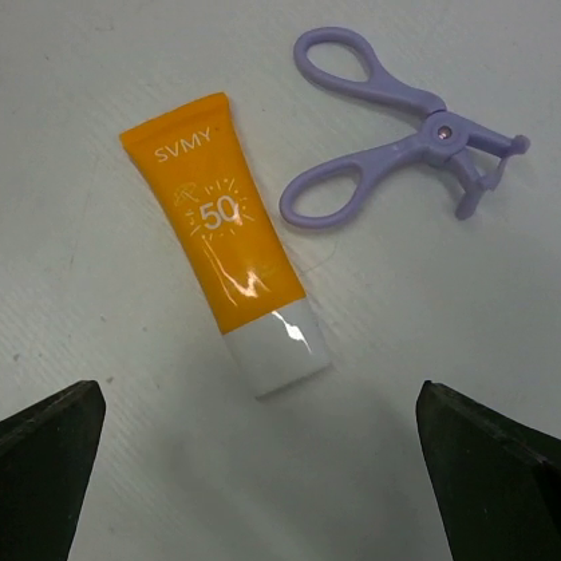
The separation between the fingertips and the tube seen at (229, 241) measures 6.9 centimeters.
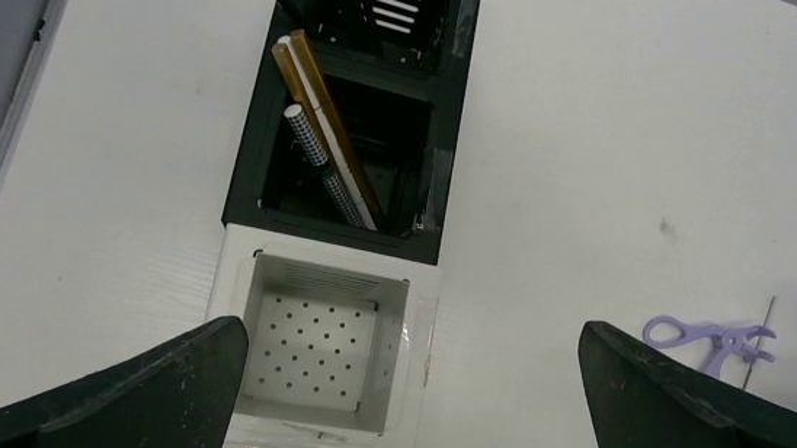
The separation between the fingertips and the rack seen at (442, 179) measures 15.5 centimeters.
